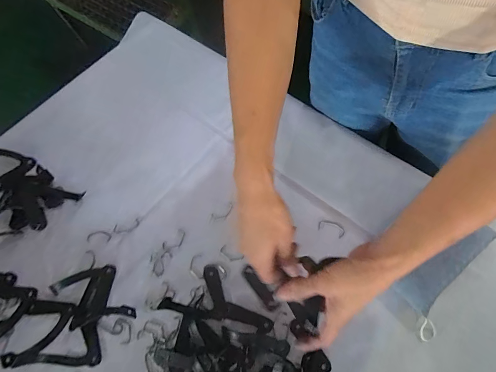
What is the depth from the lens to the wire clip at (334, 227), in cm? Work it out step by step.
Opposite edges: (318, 223), (344, 233)
Physical size parallel to the image plane ≈ 4.3 cm
Apparent size = √((344 - 318)² + (233 - 223)²) = 28 px
Focal length ≈ 320 px
Distance from the camera = focal length × physical size / apparent size = 320 × 4.3 / 28 = 49.1 cm
